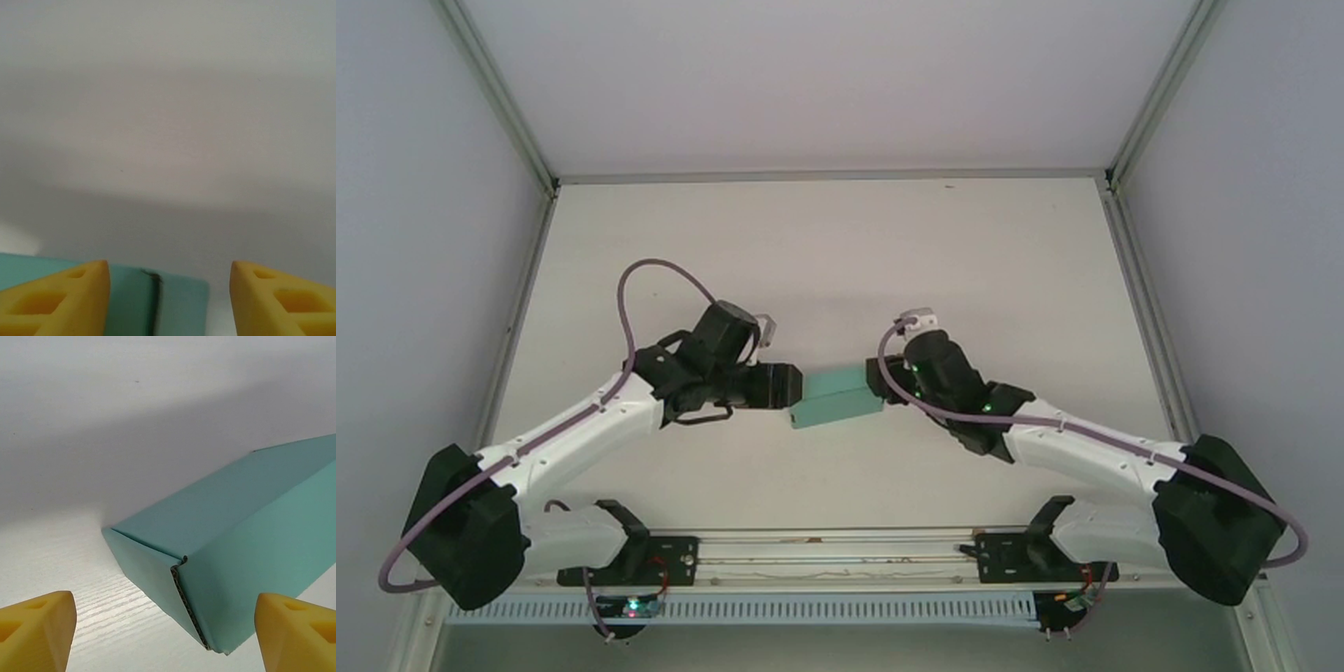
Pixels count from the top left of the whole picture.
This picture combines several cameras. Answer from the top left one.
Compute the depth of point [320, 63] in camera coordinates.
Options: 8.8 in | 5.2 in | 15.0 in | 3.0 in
8.8 in
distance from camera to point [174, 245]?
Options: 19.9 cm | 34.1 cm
19.9 cm
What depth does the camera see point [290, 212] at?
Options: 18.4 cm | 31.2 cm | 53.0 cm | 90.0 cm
18.4 cm
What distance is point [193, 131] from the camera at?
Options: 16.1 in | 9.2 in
9.2 in
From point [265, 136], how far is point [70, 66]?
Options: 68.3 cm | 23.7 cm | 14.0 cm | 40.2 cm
23.7 cm
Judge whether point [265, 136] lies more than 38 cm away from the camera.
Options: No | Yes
No
